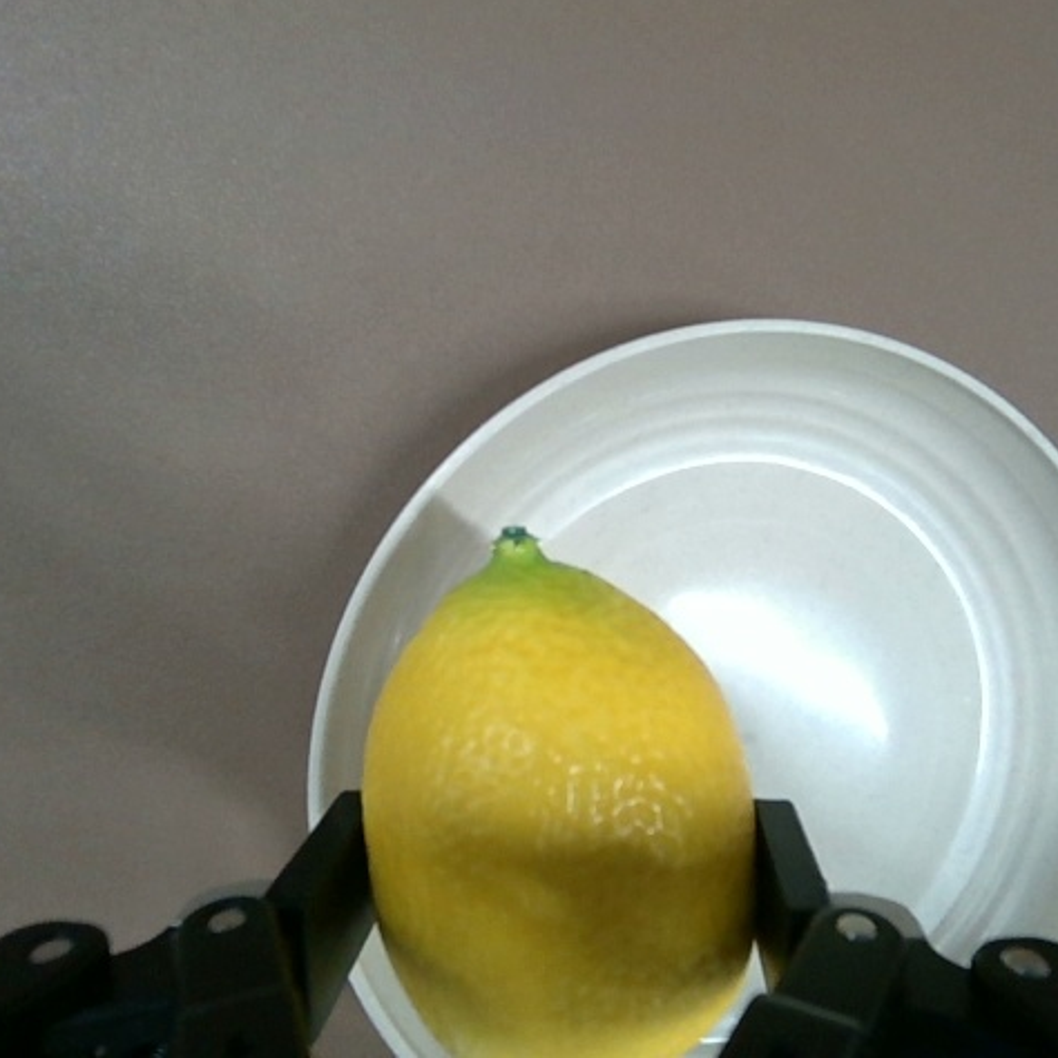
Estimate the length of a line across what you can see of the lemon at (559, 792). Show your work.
Physical size ≈ 6.3 cm
Opposite edges: (364, 792), (751, 792)
Apparent size = 751 - 364 = 387 px
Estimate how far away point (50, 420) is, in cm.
18.0
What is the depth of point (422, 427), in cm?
19.7
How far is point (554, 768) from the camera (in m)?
0.128
